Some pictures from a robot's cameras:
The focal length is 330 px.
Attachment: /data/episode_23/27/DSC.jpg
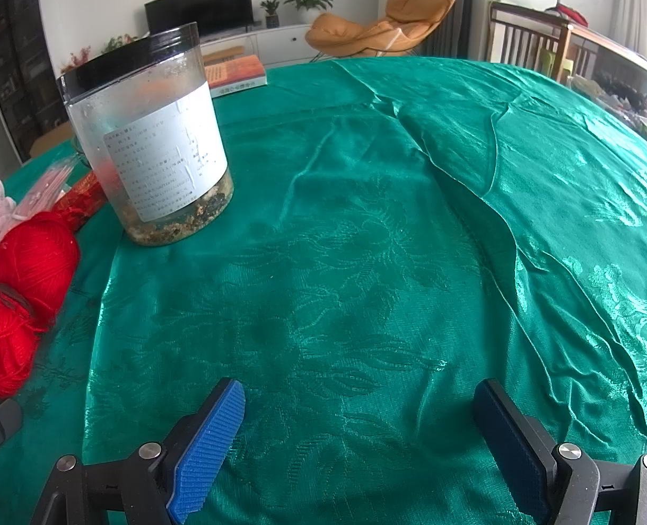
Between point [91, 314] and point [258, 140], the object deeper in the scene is point [258, 140].
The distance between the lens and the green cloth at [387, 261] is 160 mm.
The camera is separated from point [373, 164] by 224 mm.
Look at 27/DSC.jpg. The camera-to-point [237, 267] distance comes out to 168 mm.
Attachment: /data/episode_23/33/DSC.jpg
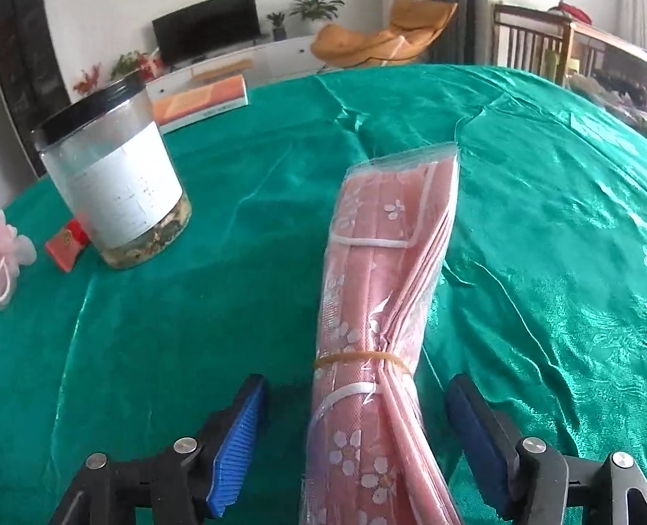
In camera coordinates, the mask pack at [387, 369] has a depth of 95 mm.
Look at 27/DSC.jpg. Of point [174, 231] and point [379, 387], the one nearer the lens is point [379, 387].
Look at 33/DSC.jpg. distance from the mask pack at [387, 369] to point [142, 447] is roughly 116 mm
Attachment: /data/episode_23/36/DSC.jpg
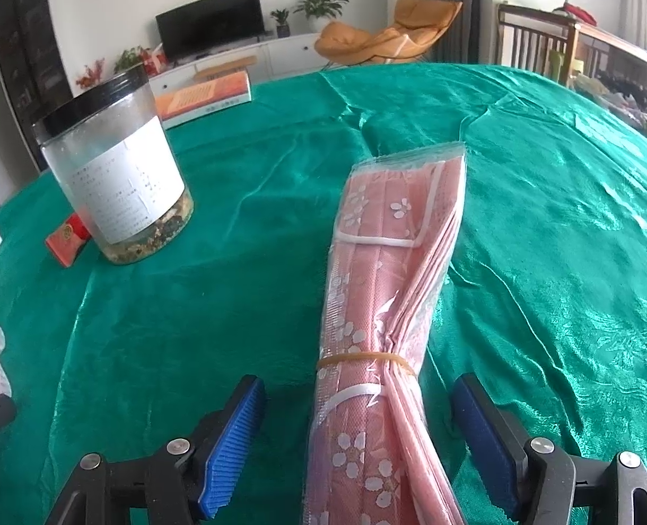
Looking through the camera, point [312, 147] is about 275 mm away.
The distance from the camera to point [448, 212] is 113 mm.
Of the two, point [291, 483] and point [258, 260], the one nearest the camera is point [291, 483].
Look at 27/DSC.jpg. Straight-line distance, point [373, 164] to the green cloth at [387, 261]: 95 mm.
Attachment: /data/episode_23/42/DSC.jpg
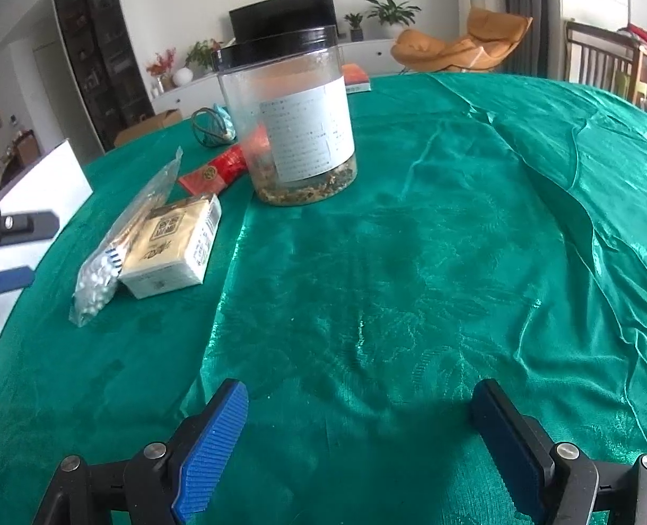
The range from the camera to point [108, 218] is 322 mm.
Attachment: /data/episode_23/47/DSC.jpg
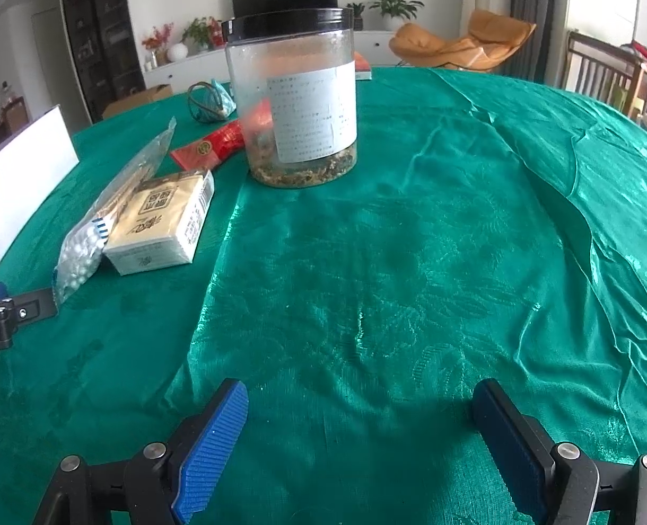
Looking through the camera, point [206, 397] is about 122 mm away.
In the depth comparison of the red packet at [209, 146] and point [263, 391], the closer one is point [263, 391].
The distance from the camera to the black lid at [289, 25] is 150 mm.
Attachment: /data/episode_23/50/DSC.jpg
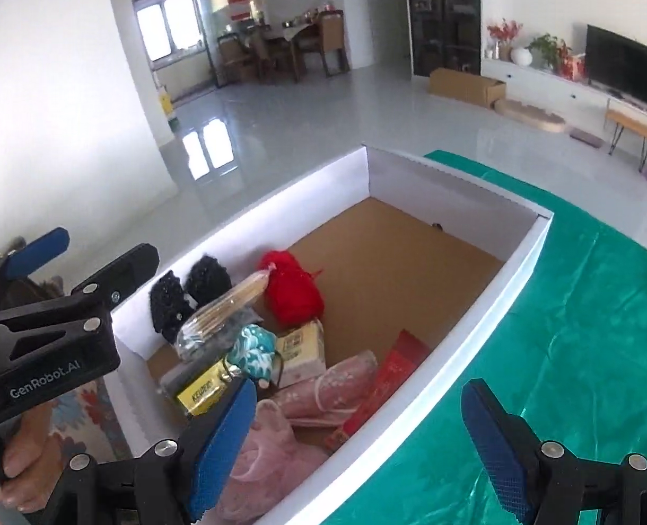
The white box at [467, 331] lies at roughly 235 mm from the camera.
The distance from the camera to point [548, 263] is 394 mm.
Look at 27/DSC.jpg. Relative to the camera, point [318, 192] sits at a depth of 206 mm.
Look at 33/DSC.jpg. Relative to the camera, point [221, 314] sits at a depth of 163 mm.
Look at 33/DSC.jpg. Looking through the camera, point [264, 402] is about 110 mm away.
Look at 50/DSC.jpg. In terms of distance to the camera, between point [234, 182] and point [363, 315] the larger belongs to point [234, 182].
